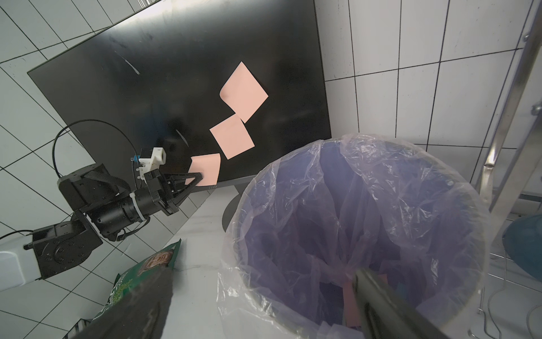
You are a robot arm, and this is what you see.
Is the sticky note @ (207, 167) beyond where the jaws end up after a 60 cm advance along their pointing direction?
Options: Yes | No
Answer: No
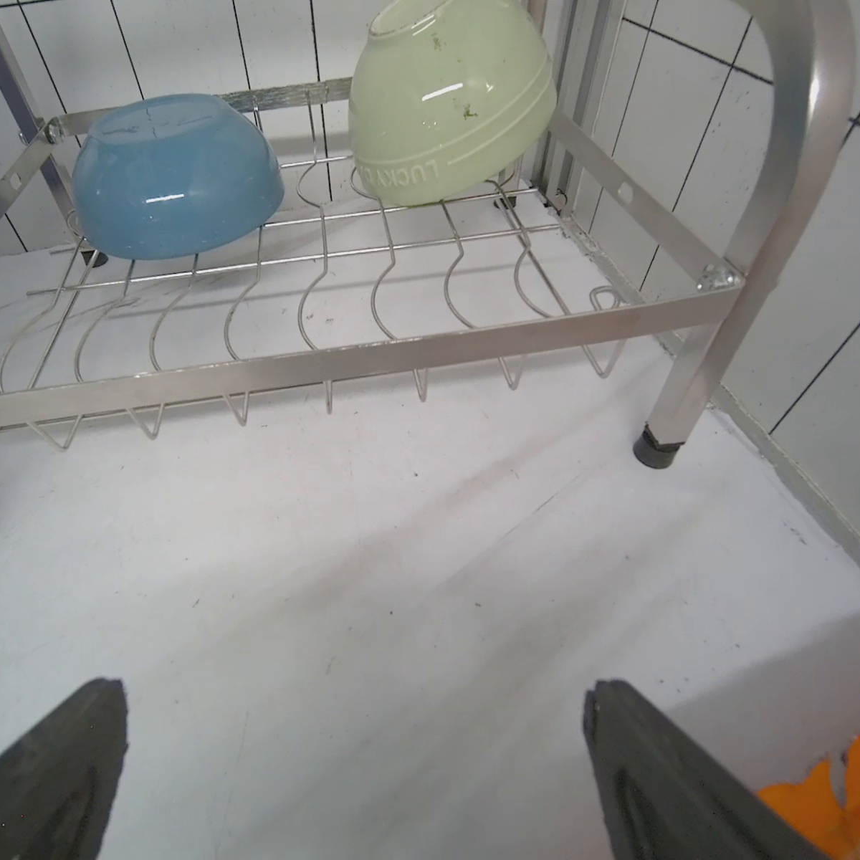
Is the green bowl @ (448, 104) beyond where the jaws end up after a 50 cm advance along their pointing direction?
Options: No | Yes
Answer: No
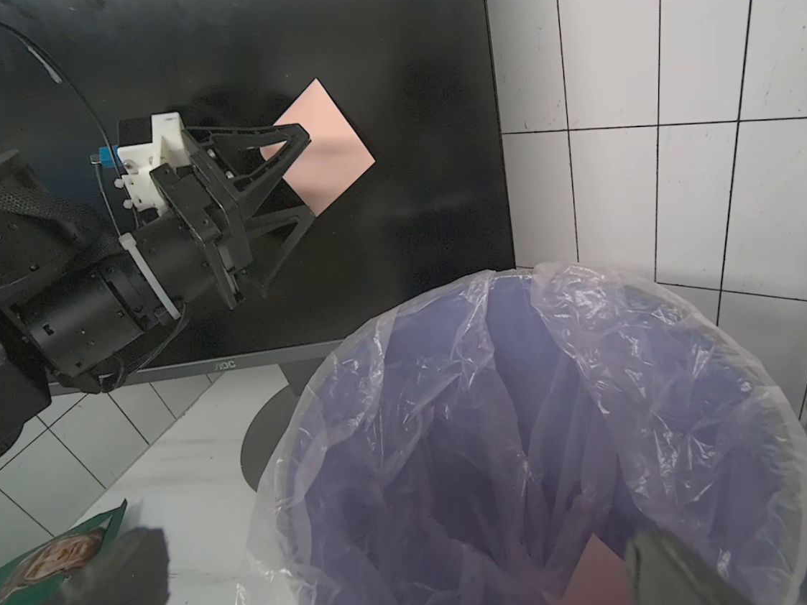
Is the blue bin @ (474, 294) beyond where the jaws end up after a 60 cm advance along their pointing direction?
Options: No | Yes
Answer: No
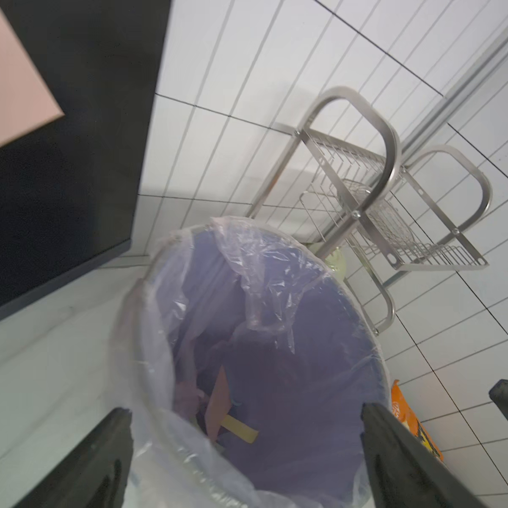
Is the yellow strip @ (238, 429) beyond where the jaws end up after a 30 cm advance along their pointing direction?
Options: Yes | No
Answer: No
